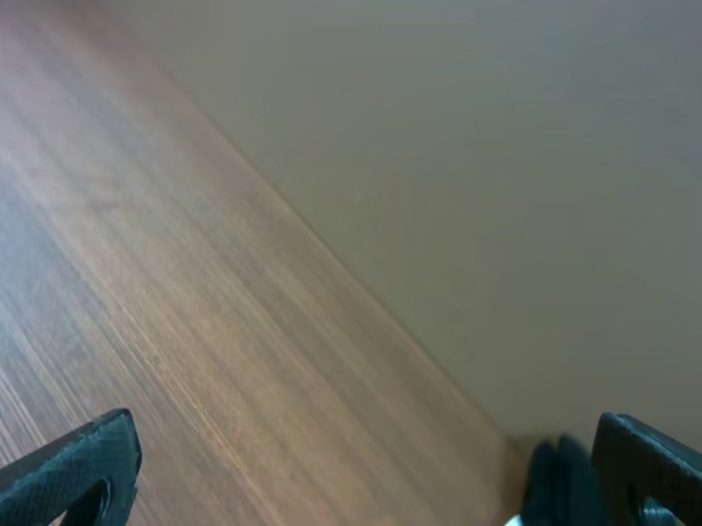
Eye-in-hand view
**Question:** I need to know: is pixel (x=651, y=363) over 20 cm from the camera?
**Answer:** Yep

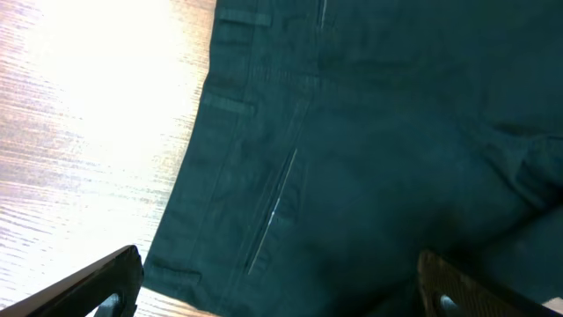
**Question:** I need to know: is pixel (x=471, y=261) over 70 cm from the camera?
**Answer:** Nope

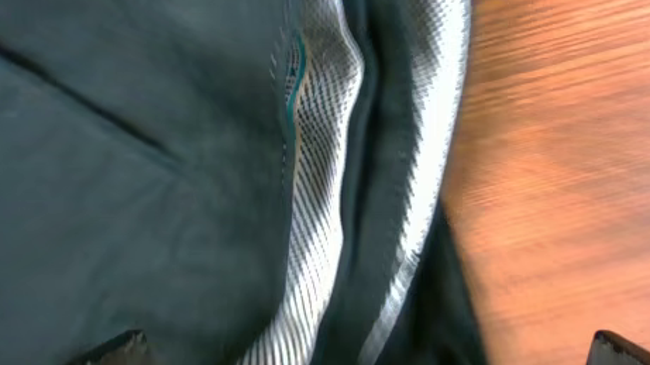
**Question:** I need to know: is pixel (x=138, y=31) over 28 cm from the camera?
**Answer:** Nope

